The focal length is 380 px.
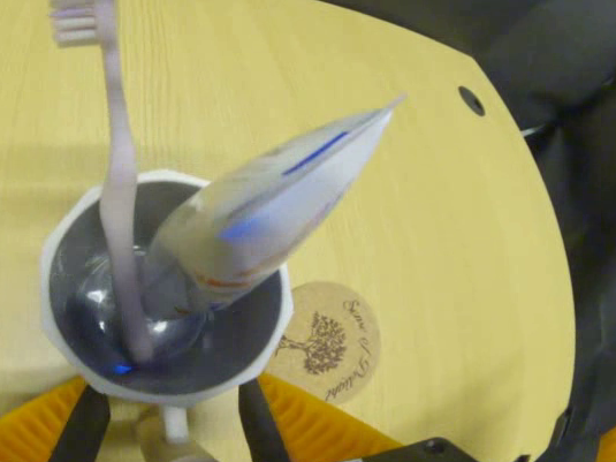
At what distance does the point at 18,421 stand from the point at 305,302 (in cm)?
19.1

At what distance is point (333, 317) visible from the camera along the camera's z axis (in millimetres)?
255

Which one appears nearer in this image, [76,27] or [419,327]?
[76,27]

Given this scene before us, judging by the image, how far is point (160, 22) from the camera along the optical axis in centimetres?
28.8

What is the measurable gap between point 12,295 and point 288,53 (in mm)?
357

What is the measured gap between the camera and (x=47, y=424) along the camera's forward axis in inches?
3.27

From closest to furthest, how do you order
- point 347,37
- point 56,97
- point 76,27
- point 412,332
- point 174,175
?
1. point 76,27
2. point 174,175
3. point 56,97
4. point 412,332
5. point 347,37

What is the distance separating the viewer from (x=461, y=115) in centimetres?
49.3

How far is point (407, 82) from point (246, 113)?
26.9 cm

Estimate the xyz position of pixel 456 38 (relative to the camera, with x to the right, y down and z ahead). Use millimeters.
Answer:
(310, -373, 554)

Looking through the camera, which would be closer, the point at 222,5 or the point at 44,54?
the point at 44,54

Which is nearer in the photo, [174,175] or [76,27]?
[76,27]

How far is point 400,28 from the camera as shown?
1.732ft

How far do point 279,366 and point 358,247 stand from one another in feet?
0.403

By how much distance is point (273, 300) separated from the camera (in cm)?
12.9

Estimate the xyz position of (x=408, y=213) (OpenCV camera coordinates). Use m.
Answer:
(0.096, -0.017, 0.340)

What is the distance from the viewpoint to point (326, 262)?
272 mm

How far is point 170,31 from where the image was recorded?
28.9 cm

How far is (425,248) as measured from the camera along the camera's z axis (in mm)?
337

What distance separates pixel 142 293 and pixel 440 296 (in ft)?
0.922

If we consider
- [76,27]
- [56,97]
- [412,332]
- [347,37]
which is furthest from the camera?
[347,37]

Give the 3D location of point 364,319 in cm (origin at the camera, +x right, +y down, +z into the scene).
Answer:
(4.6, 7.3, 26.9)

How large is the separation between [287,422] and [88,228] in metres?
0.104
